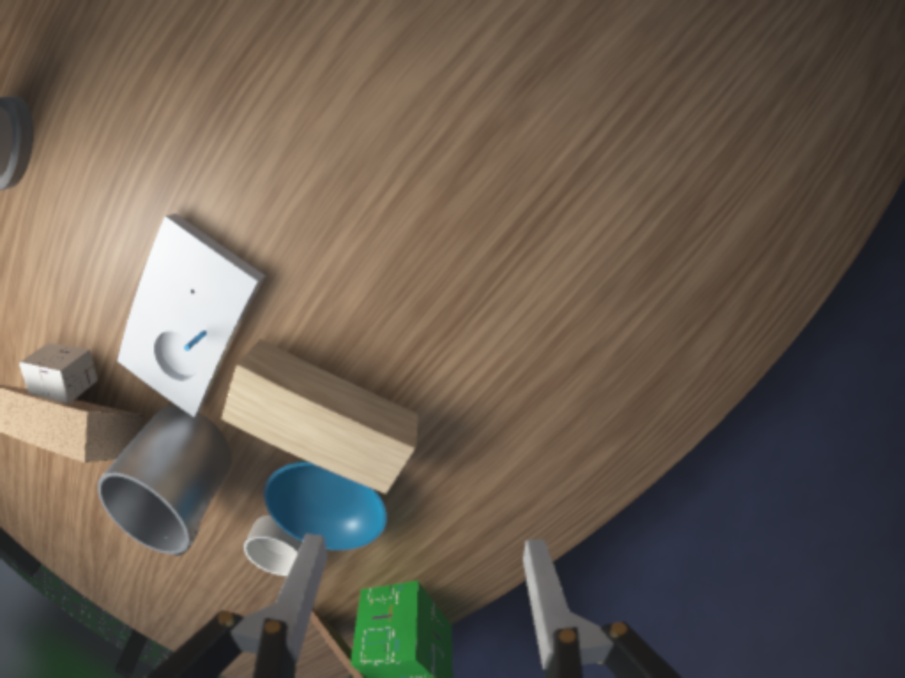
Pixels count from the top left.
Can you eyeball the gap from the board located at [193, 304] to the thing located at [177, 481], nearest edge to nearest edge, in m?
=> 0.005
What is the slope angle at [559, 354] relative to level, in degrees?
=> 0
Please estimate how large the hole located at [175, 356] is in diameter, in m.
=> 0.044
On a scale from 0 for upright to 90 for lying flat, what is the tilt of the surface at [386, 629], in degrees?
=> 0
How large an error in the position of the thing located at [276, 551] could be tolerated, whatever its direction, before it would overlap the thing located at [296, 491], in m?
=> 0.013
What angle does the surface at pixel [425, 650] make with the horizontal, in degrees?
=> 90
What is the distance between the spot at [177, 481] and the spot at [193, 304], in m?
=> 0.134
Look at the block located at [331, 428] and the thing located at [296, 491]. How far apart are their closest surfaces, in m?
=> 0.008
